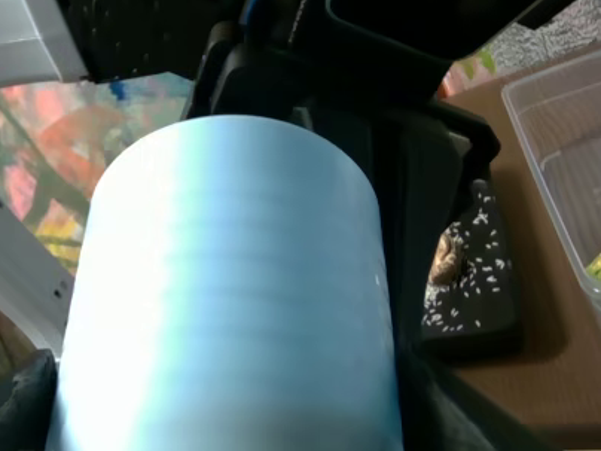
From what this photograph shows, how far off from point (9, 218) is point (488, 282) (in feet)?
1.454

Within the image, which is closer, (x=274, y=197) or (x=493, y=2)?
(x=274, y=197)

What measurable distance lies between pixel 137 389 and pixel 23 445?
1.16 inches

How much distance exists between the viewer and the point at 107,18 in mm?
199

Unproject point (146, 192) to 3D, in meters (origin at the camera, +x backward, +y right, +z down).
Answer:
(-0.087, -0.029, -0.006)

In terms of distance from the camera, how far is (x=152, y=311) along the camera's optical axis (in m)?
0.076

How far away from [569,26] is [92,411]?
846 millimetres

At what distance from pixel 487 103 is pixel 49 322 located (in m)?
0.659

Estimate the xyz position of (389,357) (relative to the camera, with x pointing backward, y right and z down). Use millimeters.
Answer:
(-92, 16, 24)

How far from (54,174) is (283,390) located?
1154 mm

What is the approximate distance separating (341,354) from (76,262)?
1.317m

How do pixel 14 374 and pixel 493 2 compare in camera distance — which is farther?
pixel 493 2

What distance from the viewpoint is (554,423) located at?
383mm

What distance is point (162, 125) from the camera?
0.935m

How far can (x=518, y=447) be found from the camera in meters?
0.066

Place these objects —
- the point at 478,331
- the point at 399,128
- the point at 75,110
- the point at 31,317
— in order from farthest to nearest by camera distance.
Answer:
the point at 75,110, the point at 478,331, the point at 31,317, the point at 399,128

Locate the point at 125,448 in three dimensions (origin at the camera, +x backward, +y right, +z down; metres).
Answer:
(-0.067, -0.025, 0.032)

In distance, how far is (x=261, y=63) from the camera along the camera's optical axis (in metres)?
0.125

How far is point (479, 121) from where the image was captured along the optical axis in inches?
6.55

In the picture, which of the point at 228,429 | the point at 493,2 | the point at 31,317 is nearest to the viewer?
the point at 228,429

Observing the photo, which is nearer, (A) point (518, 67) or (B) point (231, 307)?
(B) point (231, 307)

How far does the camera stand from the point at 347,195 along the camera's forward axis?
94mm

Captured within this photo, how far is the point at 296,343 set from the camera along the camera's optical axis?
7.7 cm
